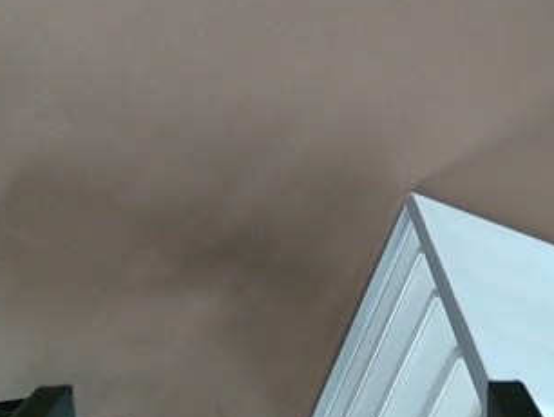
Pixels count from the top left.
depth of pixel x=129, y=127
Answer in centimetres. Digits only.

56.3

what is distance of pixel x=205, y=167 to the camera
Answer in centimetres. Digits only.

57.3

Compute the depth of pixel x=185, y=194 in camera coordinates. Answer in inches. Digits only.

23.0

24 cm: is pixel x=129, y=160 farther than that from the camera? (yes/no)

Yes

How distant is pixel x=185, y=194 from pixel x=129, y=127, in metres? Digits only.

0.071

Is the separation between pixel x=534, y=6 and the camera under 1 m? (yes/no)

Yes

